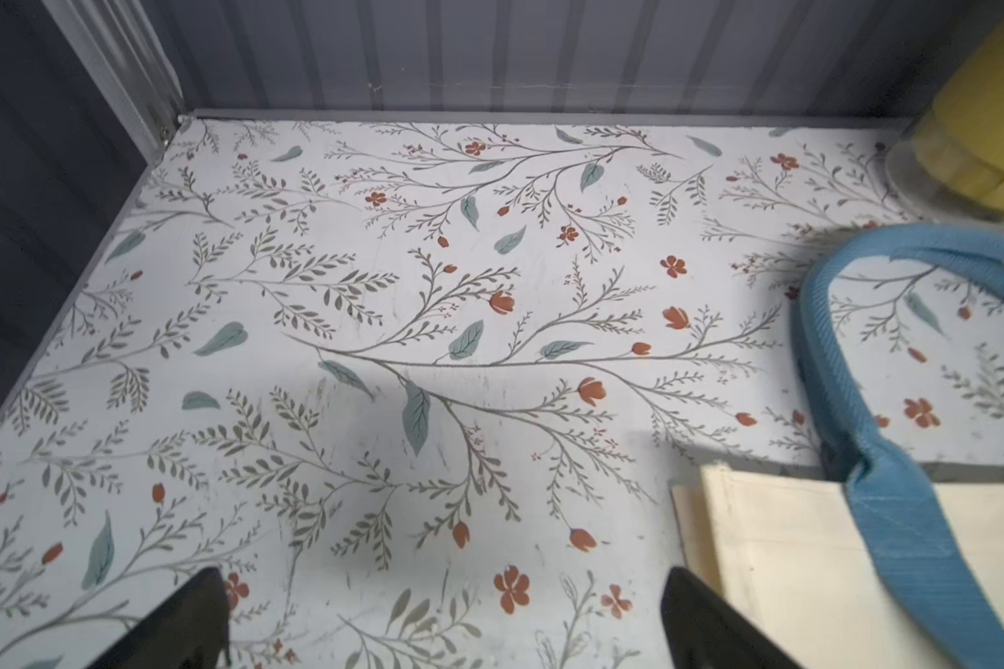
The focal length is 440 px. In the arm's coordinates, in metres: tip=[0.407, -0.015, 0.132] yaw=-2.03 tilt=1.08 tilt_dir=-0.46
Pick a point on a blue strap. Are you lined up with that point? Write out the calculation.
Blue strap: pixel (925, 574)
Going straight down, the gripper lands at: (445, 628)
Error right in the image ~ 0.204 m
Error up in the image ~ 0.015 m
Image right, in the arm's axes = (cos(yaw), sin(yaw)) = (cos(-2.03), sin(-2.03)) = (-0.443, -0.896)
Image up, in the arm's axes = (-sin(yaw), cos(yaw)) = (0.896, -0.443)
Move = error right * image right + error up * image up = 0.204 * (-0.443, -0.896) + 0.015 * (0.896, -0.443) = (-0.077, -0.189) m
Target = tip + move = (0.407, -0.015) + (-0.077, -0.189) = (0.330, -0.204) m
Distance to move = sqrt((-0.077)**2 + (-0.189)**2) = 0.204 m
Lined up (within 0.02 m)? 0.204 >= 0.02, so no
